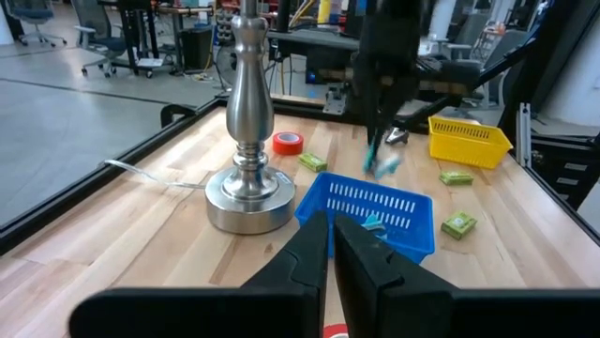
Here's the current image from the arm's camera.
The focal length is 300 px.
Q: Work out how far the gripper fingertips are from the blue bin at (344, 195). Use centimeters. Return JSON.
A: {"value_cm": 32.7}
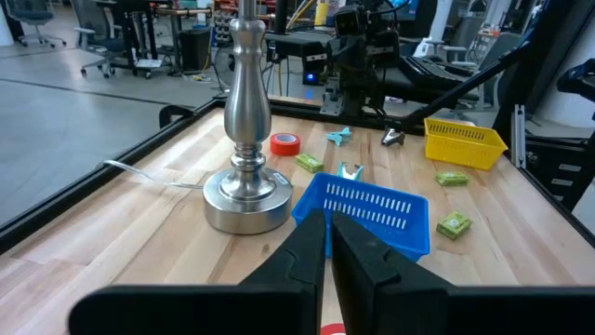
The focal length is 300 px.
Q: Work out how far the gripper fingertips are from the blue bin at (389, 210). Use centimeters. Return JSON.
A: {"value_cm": 33.0}
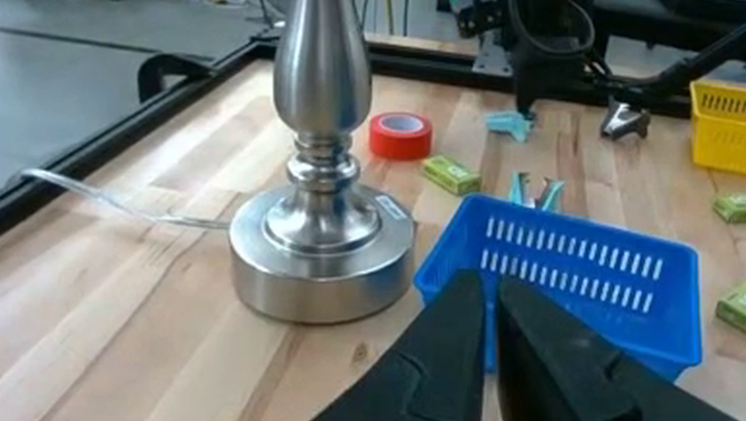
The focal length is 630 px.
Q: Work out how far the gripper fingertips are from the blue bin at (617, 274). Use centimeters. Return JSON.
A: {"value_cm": 33.0}
